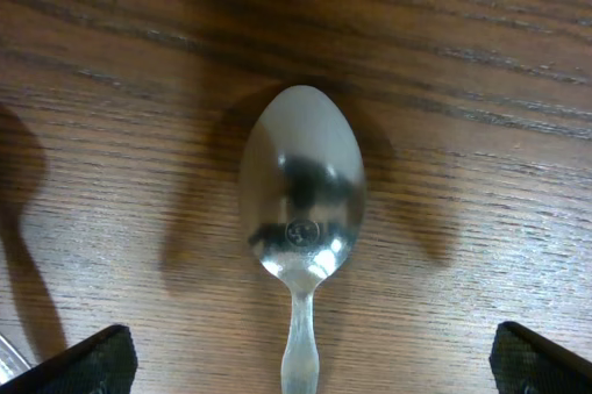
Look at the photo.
- What's the planar correction from the current tool axis to the spoon @ <304, 195>? Measure in m.
- 0.002 m to the left and 0.040 m up
- Find: distance between gripper tips and the utensil handle @ <300, 365>. Measure in m.
- ~0.011 m
